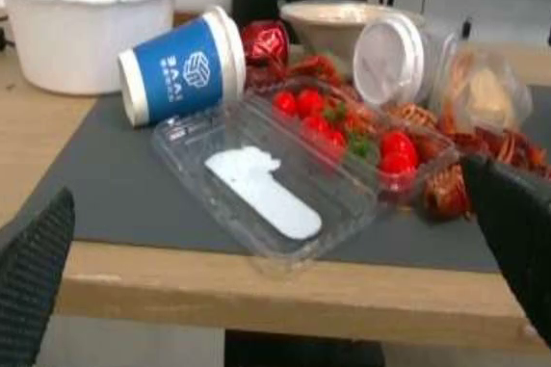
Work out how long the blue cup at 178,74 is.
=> around 12.2 cm
